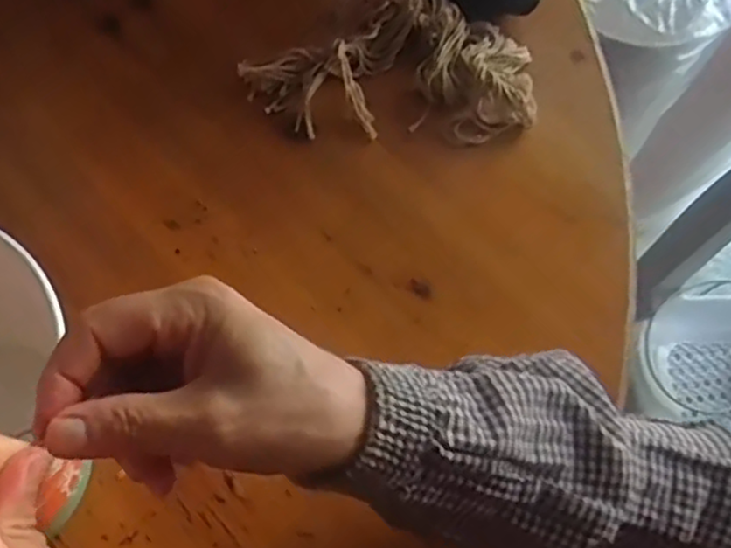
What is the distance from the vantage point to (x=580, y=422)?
299 millimetres

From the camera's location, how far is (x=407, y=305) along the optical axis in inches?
17.37

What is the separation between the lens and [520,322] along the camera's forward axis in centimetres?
44.0

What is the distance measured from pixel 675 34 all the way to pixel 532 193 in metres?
0.389

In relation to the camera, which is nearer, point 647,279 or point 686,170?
point 647,279

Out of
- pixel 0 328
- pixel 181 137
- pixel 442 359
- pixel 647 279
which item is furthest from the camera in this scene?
pixel 647 279

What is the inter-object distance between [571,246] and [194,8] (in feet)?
1.035

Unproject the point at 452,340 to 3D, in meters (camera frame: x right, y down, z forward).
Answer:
(0.050, 0.041, 0.434)

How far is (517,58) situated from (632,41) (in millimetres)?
324

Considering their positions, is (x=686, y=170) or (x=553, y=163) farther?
(x=686, y=170)

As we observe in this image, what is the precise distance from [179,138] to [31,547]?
33.5cm

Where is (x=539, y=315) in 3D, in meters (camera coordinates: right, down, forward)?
(0.104, 0.027, 0.449)

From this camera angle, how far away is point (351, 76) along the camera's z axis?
1.607 ft

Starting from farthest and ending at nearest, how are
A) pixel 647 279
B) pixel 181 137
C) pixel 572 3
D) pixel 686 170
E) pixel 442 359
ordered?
pixel 686 170 → pixel 647 279 → pixel 572 3 → pixel 181 137 → pixel 442 359

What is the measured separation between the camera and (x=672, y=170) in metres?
1.182

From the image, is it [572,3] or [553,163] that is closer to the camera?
[553,163]

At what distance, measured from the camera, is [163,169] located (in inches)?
18.23

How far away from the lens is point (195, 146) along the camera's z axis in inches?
18.58

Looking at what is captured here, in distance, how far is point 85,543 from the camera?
34.9cm

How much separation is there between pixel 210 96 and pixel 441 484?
33.2 cm

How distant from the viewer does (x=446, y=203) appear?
0.477m

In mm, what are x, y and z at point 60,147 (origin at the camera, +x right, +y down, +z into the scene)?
(-212, -88, 465)

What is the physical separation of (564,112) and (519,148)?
4.4 cm
